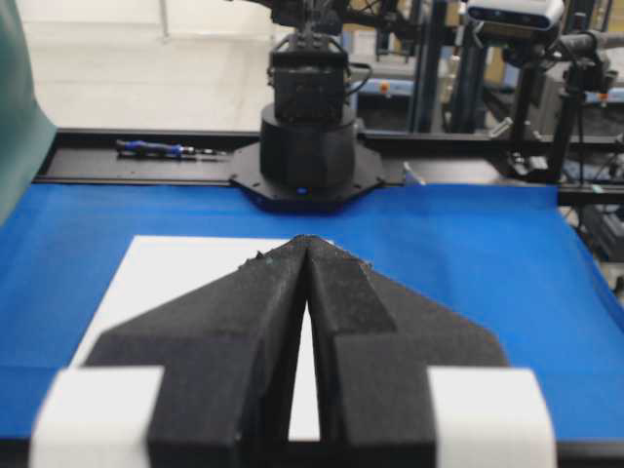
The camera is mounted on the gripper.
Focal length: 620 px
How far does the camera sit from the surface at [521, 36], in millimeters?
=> 567 mm.
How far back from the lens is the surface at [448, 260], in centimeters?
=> 15.1 cm.
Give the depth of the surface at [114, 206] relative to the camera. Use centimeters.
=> 78.8 cm.
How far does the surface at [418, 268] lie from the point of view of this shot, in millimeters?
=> 668 mm.
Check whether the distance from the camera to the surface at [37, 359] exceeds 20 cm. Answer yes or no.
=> No.
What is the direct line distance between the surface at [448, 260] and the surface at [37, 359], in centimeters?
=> 9.4 cm.
